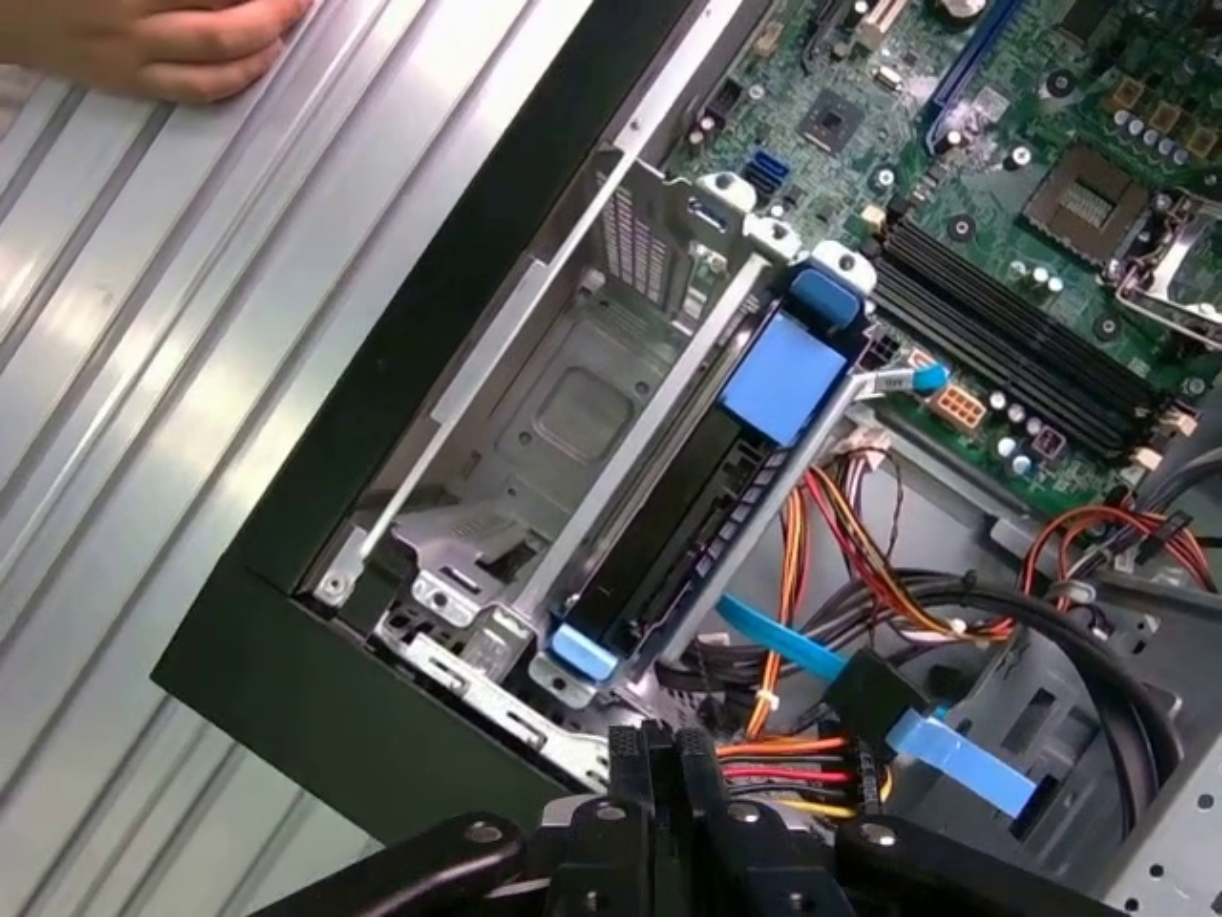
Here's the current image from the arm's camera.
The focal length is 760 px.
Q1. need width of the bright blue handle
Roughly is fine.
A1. 2cm

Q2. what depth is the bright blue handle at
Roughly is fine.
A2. 19cm

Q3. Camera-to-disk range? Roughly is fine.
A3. 19cm

